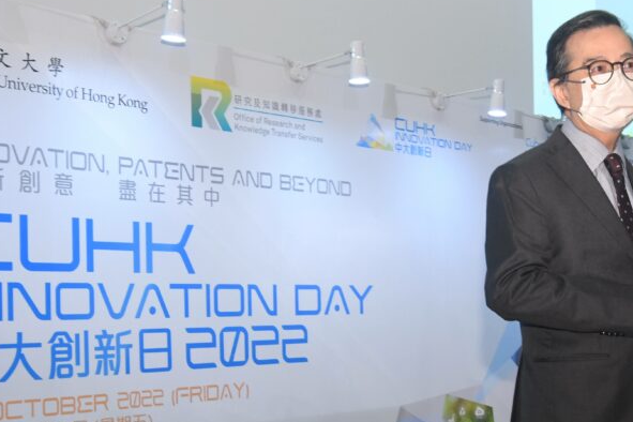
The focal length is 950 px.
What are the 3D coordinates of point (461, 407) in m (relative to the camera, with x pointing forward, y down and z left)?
(4.66, 0.98, -0.72)

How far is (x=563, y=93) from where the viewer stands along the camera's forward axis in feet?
6.01

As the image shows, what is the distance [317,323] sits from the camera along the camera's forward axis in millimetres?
4099

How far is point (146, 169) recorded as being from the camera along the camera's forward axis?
11.9 ft

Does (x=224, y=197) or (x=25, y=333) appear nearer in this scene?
(x=25, y=333)

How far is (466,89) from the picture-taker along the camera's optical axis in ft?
19.1

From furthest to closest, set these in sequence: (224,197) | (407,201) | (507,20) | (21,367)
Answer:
1. (507,20)
2. (407,201)
3. (224,197)
4. (21,367)

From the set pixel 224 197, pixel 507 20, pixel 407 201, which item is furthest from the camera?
pixel 507 20

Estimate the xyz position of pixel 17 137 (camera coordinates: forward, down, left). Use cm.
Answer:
(333, -25, 101)

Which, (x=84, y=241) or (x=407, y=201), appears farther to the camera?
(x=407, y=201)

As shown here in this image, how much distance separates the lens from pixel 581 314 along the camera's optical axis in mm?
1503

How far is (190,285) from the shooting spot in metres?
3.71

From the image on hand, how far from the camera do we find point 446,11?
5.79 meters

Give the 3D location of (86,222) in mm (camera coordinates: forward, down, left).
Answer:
(3451, 42, 818)

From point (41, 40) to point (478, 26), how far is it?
3268 millimetres

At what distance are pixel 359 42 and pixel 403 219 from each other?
2.85 ft

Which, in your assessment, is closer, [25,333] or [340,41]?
[25,333]

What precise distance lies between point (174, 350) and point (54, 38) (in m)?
1.21

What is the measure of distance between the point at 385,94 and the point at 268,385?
1.50 m

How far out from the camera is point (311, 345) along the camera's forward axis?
4060mm

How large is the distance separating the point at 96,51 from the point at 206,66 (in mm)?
480

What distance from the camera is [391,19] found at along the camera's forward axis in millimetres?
5478

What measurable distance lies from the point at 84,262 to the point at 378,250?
1471 mm
